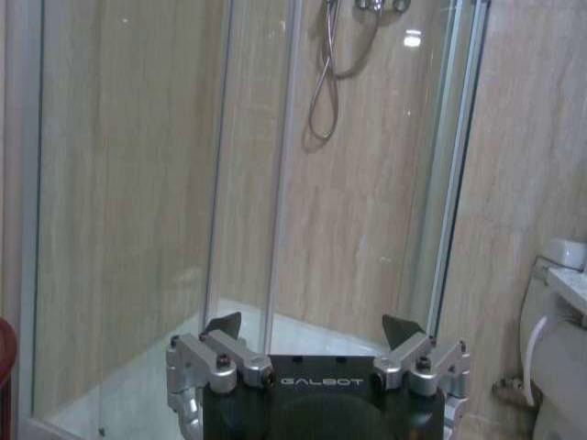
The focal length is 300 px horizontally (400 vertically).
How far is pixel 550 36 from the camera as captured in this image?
107.8 cm

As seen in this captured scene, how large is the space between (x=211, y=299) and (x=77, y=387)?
0.419 meters

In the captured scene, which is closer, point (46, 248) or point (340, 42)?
point (46, 248)

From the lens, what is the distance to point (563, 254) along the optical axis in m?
0.958

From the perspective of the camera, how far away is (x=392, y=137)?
118.7 cm

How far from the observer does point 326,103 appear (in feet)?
4.033

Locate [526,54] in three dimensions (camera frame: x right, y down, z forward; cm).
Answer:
(81.6, -45.5, 109.5)

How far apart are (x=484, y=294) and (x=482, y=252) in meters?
0.121

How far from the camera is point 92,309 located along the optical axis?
687 millimetres

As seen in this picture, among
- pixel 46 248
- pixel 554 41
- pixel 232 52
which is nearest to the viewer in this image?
pixel 232 52

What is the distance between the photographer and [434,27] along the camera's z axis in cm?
114.7

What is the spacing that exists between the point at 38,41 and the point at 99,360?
1.734 feet

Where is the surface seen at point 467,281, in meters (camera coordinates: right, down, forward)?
(0.639, 0.174, 1.154)

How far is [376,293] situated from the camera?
1215mm

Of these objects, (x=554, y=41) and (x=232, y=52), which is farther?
(x=554, y=41)

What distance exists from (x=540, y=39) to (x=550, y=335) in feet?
2.544

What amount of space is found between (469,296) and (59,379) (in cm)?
127.5

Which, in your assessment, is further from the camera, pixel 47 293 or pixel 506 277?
pixel 506 277

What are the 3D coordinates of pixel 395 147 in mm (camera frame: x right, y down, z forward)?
(374, -221, 1186)

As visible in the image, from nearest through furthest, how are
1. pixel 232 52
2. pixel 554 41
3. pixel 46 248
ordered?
1. pixel 232 52
2. pixel 46 248
3. pixel 554 41

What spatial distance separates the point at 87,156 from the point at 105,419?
44.1 cm

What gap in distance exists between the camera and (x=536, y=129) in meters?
1.097

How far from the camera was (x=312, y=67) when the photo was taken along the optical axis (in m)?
1.235
